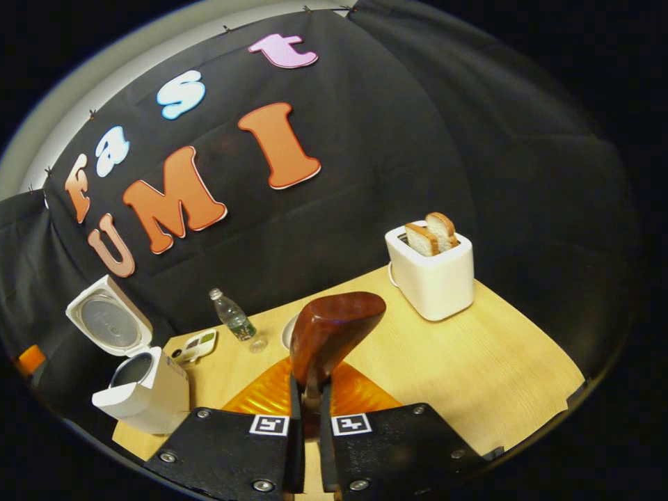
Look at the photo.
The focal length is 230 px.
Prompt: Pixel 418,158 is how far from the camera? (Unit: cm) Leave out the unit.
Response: 62.6

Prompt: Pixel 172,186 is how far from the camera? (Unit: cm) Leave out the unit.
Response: 56.5

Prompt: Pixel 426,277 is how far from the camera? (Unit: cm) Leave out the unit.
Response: 36.1

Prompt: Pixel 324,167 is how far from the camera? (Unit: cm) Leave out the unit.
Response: 61.9

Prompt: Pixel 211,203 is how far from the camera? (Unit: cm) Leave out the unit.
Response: 61.0

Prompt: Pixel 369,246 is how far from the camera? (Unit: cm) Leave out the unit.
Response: 71.6

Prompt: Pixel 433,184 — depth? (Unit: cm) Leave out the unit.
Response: 65.6

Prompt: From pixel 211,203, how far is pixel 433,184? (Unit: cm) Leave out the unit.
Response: 71.6

